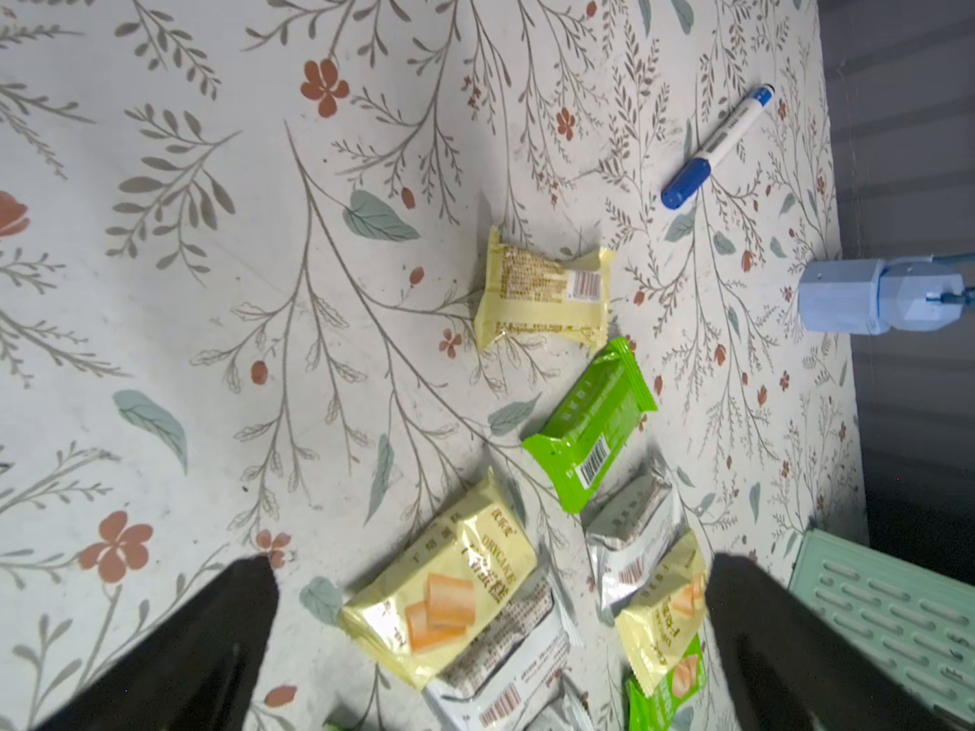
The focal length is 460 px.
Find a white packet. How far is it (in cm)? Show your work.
Position in the image: (638, 523)
Opposite edges: (599, 512), (658, 561)
Span in pixels = √((658 - 599)² + (561 - 512)²) = 77 px
True span ≈ 4.6 cm
Depth = focal length × true span / span in pixels = 460 × 4.6 / 77 = 27.5 cm
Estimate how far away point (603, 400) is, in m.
0.251
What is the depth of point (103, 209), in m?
0.141
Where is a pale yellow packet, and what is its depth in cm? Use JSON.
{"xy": [542, 295], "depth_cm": 21.5}
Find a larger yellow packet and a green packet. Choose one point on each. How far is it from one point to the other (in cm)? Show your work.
Larger yellow packet: pixel (432, 601), depth ≈ 19.2 cm
Green packet: pixel (588, 429), depth ≈ 24.3 cm
Gap across the image ≈ 9.4 cm
Depth gap = 24.3 - 19.2 = 5.1 cm
Straight-line distance = √(gap across the image² + depth gap²) = √(9.4² + 5.1²) = 10.7 cm
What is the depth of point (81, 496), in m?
0.141
